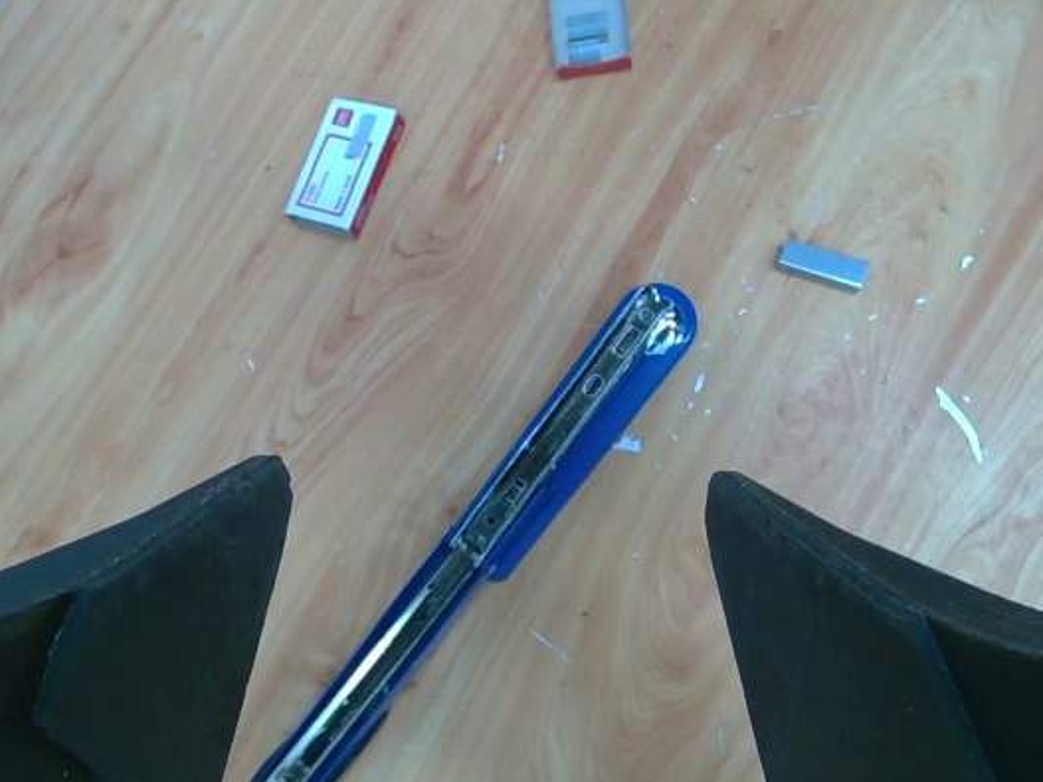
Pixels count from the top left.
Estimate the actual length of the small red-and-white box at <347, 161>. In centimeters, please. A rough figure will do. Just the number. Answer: 7
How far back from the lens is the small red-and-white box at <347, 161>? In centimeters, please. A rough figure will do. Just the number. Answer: 39
